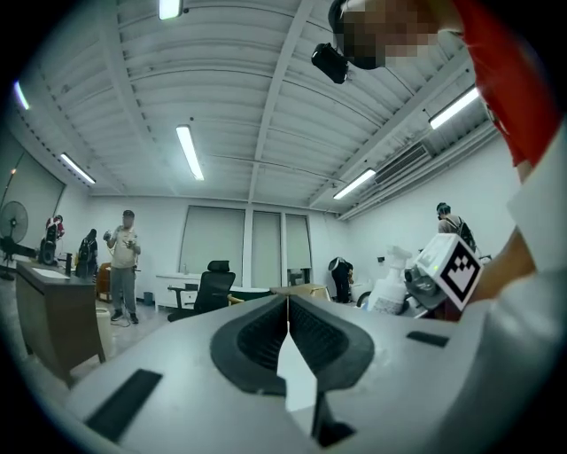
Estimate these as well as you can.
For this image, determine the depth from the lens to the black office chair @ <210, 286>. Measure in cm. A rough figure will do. 155 cm.
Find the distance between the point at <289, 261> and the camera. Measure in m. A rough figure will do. 3.47 m.
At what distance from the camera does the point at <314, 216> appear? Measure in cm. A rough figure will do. 406 cm.
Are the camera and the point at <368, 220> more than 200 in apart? No.
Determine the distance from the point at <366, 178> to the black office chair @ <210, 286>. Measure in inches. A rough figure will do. 125 in.
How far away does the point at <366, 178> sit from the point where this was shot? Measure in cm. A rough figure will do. 226 cm.
